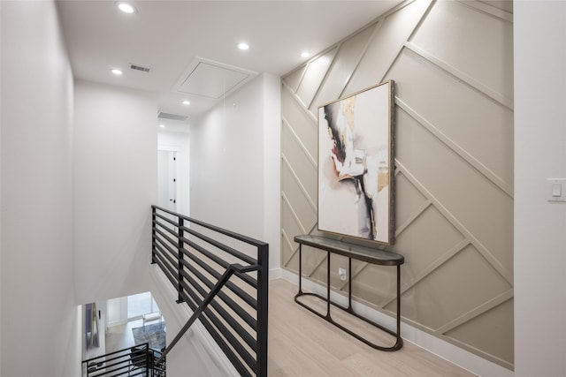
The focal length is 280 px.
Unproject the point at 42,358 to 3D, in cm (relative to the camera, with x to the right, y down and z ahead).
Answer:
(-161, 114, 187)

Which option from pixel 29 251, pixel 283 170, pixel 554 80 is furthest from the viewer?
pixel 283 170

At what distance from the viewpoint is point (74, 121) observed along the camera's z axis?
3896 mm

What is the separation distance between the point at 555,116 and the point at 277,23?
2.14m

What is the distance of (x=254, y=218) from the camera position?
375 cm

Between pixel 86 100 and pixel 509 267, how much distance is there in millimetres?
5065

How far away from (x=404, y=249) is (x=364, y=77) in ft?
5.11

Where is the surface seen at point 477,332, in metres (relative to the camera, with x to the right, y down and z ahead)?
(1.25, 0.93, 1.80)

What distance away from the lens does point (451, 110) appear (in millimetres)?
1924

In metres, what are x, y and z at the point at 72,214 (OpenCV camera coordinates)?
(-2.85, 0.35, 3.78)

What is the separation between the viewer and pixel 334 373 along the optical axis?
1.82m

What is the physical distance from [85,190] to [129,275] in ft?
4.73

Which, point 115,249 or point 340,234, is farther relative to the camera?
point 115,249

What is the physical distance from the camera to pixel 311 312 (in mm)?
2695

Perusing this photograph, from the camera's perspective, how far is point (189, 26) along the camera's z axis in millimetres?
2584

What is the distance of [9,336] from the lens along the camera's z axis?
1.21 meters

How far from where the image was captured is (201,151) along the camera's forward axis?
18.4ft

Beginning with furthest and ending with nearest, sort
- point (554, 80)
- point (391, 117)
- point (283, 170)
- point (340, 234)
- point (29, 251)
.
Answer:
point (283, 170) → point (340, 234) → point (391, 117) → point (29, 251) → point (554, 80)

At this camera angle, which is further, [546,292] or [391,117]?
[391,117]

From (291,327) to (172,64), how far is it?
3.22m

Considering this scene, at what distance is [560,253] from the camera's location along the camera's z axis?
130cm

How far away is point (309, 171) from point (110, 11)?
2.37 m

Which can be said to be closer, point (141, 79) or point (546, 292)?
point (546, 292)
